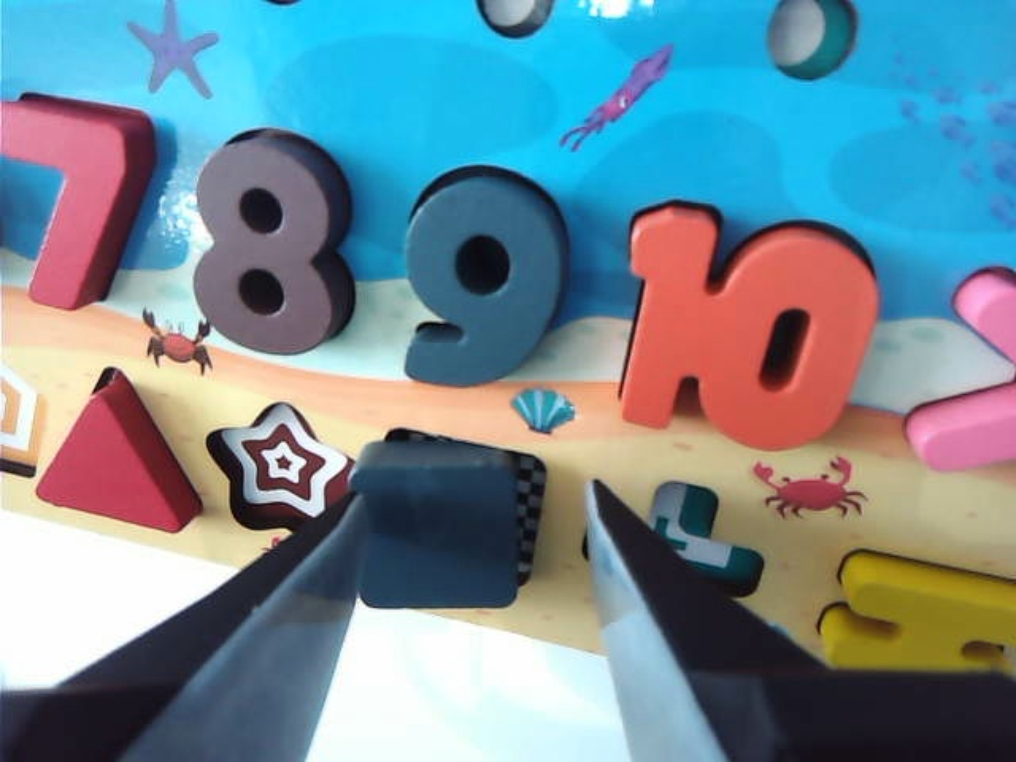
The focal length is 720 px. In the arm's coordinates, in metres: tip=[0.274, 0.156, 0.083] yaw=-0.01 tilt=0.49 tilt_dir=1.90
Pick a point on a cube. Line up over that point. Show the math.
Cube: pixel (440, 521)
Going straight down, the gripper lands at: (475, 506)
Gap right in the picture ≈ -0.007 m
Gap up in the picture ≈ -0.004 m
Picture right, in the arm's axes = (cos(yaw), sin(yaw)) = (cos(-0.01), sin(-0.01)) = (1.000, -0.010)
Picture up, in the arm's axes = (-sin(yaw), cos(yaw)) = (0.010, 1.000)
Move = gap right * picture right + gap up * picture up = -0.007 * (1.000, -0.010) + (-0.004) * (0.010, 1.000) = (-0.007, -0.004) m
Goal = tip + move = (0.274, 0.156) + (-0.007, -0.004) = (0.267, 0.152) m
Length of the move = sqrt((-0.007)^2 + (-0.004)^2) = 0.008 m
Lined up before the move (within 0.02 m)? 0.008 < 0.02, so yes
